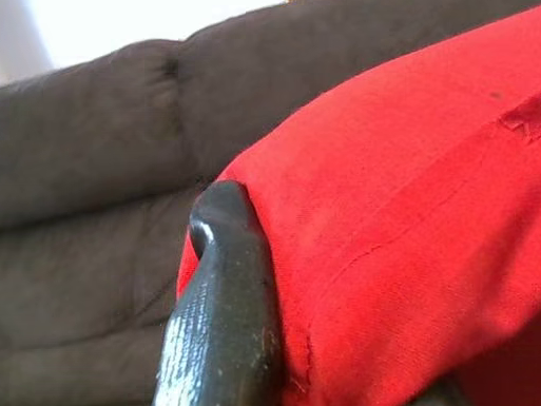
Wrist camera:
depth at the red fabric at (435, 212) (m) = 0.059
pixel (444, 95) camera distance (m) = 0.075
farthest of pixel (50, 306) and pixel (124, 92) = pixel (50, 306)
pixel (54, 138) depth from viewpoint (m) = 0.565
